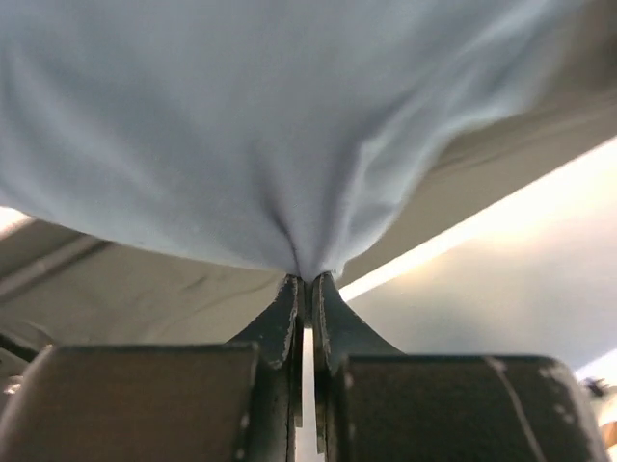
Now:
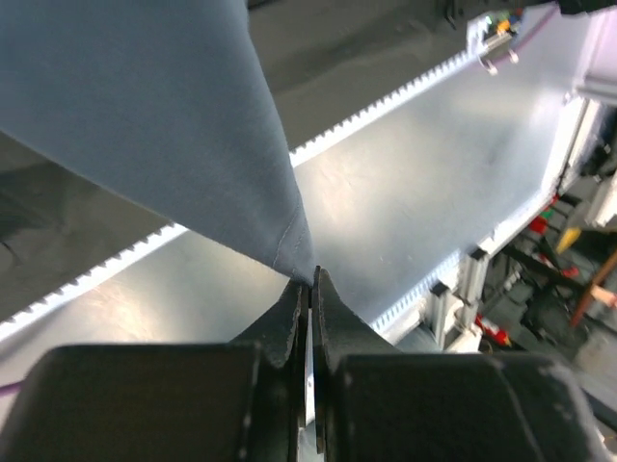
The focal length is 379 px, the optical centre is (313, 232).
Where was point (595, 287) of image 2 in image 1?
out of view
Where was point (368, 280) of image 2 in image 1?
hidden
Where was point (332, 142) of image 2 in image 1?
[405, 266]
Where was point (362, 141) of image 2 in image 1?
[449, 258]
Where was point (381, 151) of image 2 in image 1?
[478, 264]
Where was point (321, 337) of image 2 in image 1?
on the gripper
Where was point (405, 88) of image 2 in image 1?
[511, 195]
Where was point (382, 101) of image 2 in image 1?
[475, 215]
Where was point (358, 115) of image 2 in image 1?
[440, 234]
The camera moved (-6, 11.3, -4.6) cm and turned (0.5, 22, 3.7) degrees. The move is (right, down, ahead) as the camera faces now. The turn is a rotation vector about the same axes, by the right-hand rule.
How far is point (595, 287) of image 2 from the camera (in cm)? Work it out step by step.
Match in image 1: out of view, so can't triangulate
Depth by eye ≈ 309.0 cm
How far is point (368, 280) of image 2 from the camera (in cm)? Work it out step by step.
Match in image 1: hidden, so can't triangulate
Depth by eye ≈ 52.1 cm
